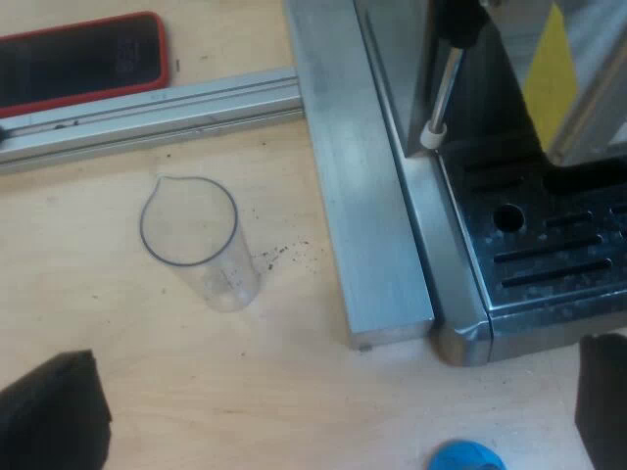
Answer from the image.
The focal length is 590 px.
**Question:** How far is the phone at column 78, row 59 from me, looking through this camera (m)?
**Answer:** It's about 0.485 m away.

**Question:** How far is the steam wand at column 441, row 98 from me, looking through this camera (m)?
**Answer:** It's about 0.323 m away.

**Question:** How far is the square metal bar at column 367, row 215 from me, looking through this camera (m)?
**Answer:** It's about 0.377 m away.

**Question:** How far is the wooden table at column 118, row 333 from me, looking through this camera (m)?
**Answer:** It's about 0.411 m away.

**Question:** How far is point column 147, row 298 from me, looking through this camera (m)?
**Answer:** It's about 0.420 m away.

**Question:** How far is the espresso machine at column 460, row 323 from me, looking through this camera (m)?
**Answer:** It's about 0.347 m away.

